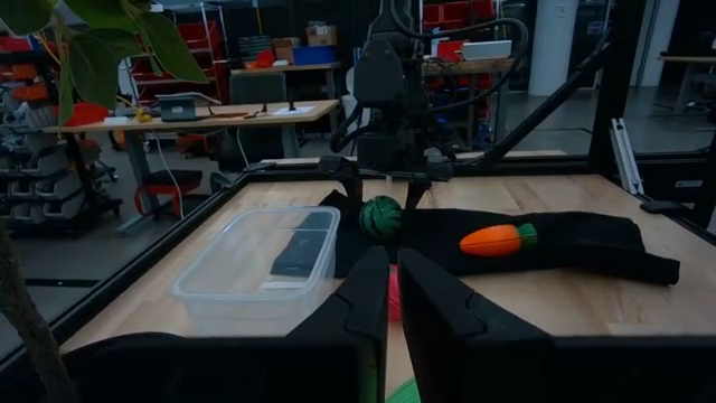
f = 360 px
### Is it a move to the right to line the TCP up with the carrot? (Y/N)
Y

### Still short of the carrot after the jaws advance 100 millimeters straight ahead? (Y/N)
Y

